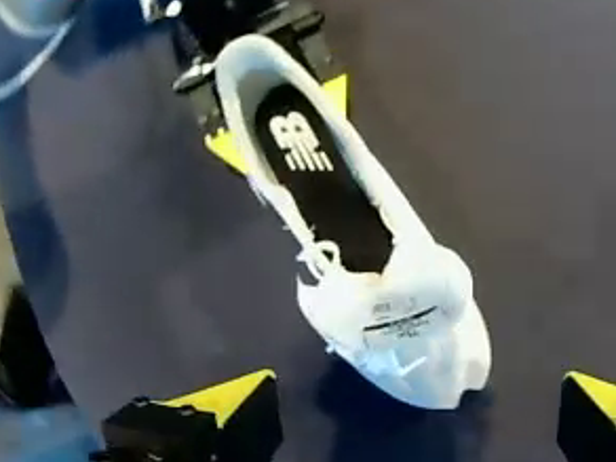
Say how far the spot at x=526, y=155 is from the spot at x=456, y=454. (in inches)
Around 10.3 in
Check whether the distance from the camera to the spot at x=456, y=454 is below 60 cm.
Yep
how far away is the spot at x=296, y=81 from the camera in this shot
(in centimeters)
Around 29.2 cm
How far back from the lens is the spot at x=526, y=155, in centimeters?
Around 33.9 cm
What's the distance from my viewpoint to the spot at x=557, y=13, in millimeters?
Around 353 mm
